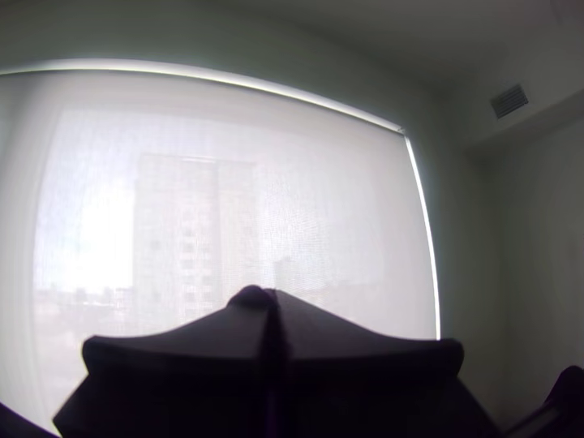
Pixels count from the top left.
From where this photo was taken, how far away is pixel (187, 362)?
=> roughly 0.04 metres
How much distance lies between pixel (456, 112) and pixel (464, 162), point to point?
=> roughly 0.32 metres
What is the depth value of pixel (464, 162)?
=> roughly 1.29 metres
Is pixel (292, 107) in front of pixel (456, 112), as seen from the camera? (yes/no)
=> yes
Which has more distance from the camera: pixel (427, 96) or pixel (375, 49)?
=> pixel (427, 96)
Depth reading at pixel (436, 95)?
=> roughly 1.34 metres
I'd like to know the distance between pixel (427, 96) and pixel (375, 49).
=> roughly 0.42 metres
